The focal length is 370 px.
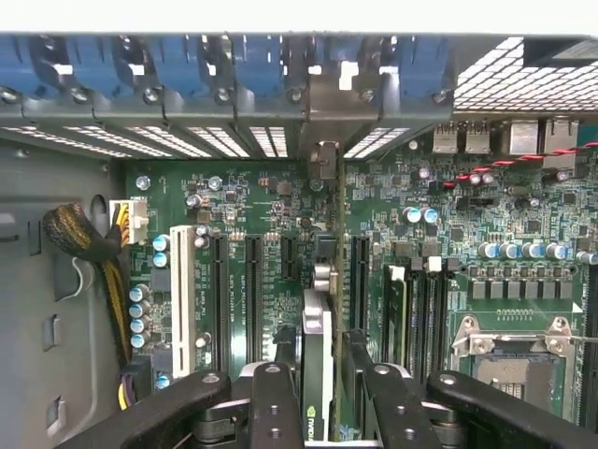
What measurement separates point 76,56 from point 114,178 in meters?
0.132

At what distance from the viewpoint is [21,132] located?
0.124 m

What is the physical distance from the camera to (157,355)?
216 millimetres

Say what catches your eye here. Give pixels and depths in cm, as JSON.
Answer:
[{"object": "CPU socket", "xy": [510, 361], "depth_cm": 22.0}, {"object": "green motherboard", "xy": [251, 215], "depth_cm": 21.4}, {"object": "gpu", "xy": [318, 352], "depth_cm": 14.8}]

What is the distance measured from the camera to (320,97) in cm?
10.3

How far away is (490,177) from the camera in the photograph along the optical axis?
0.663ft

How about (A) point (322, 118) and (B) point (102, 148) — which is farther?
(B) point (102, 148)

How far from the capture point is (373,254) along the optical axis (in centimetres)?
21.7

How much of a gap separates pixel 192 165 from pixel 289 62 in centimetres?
12.5

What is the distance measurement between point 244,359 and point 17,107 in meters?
0.169

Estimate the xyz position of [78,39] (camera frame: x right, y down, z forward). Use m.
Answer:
(-0.052, -0.045, 0.086)

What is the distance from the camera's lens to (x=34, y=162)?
14.6 cm

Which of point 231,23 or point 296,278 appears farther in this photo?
point 296,278

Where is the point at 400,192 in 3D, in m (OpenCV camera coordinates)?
(0.060, -0.022, 0.214)

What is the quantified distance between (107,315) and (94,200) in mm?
65

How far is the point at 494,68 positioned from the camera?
122 mm

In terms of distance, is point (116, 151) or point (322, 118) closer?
point (322, 118)

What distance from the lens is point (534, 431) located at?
0.077m
